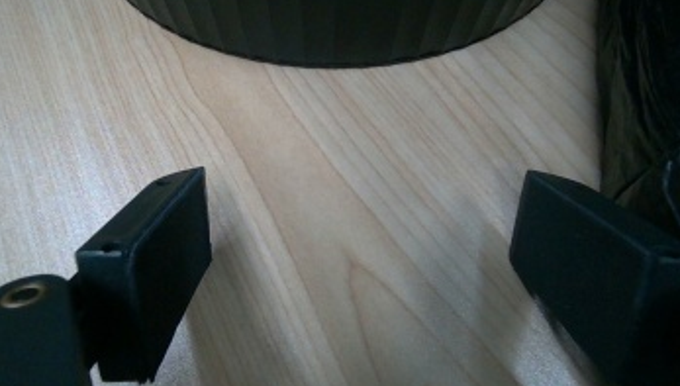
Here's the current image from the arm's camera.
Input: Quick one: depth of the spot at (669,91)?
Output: about 9.2 cm
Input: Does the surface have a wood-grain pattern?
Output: Yes, it does
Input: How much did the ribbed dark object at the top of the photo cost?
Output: The photo can't show what it cost.
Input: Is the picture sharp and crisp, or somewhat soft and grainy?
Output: Somewhat soft and grainy
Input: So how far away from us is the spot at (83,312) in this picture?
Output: about 6.2 cm
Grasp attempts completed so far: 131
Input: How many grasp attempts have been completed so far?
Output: So far, 131 grasp attempts have been completed.
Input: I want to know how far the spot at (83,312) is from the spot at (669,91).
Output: about 11.8 cm
